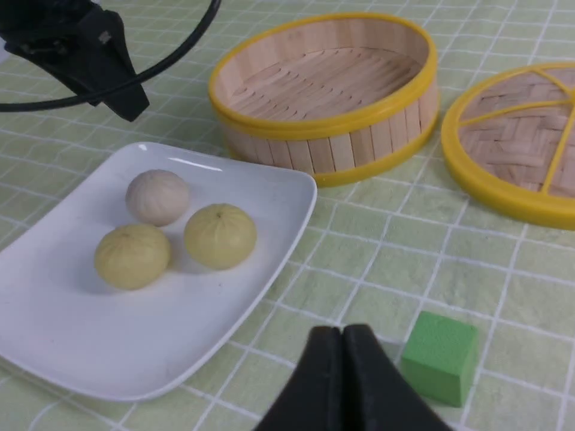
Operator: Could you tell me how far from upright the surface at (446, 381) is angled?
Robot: 0 deg
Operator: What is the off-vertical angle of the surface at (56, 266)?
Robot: 86 deg
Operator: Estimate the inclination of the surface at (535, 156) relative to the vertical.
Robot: 75 deg
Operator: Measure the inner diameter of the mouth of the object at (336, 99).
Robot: 221 mm
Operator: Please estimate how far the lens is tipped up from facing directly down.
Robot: 51 deg
